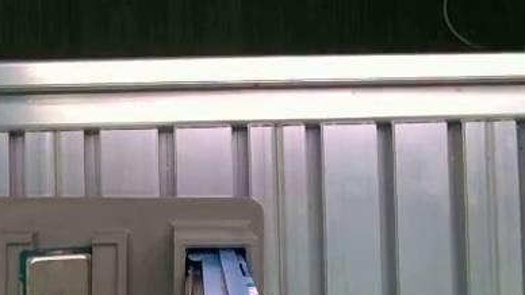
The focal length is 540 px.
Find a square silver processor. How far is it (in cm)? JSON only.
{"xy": [56, 278], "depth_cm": 26.5}
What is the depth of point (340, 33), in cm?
112.0
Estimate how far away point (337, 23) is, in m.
1.120
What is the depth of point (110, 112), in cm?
28.8
